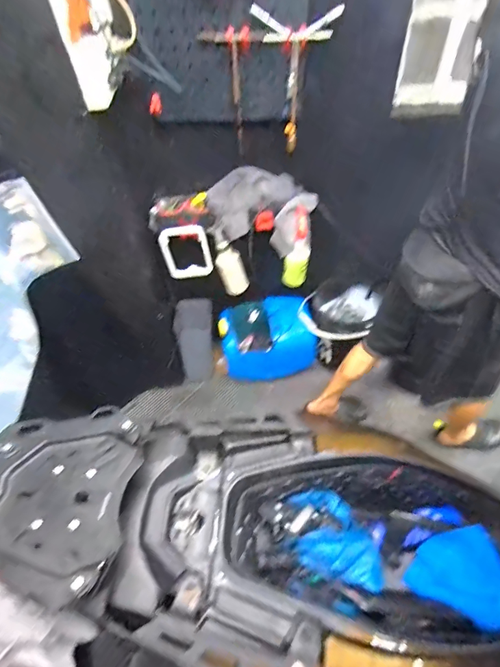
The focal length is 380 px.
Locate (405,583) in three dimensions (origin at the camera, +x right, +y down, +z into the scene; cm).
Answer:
(31.7, 50.5, 74.9)

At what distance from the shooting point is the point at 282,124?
124.9cm

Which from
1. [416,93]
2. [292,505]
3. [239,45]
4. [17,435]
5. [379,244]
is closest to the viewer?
[17,435]

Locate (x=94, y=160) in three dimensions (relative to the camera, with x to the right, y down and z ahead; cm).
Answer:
(-46.0, -51.8, 117.9)

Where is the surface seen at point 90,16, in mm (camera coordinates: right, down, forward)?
(-370, -740, 927)

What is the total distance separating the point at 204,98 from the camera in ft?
3.89

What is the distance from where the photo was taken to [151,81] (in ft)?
3.66

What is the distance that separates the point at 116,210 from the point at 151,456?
3.021 feet

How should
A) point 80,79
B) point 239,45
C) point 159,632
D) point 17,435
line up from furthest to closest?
point 239,45
point 80,79
point 17,435
point 159,632

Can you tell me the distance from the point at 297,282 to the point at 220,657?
122.3 cm

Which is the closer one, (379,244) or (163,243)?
(163,243)

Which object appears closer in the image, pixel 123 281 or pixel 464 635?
pixel 464 635

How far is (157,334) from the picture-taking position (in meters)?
1.70

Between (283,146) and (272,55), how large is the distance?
0.26 metres

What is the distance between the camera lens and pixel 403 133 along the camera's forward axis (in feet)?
4.35

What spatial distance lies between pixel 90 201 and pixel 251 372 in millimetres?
959

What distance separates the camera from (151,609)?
1.849ft

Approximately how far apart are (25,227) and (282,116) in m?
1.06

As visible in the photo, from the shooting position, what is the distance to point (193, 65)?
3.674ft

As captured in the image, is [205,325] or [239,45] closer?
[239,45]

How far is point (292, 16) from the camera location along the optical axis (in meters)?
1.04

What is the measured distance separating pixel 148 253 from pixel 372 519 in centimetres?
116.5

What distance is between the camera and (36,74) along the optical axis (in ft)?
3.33
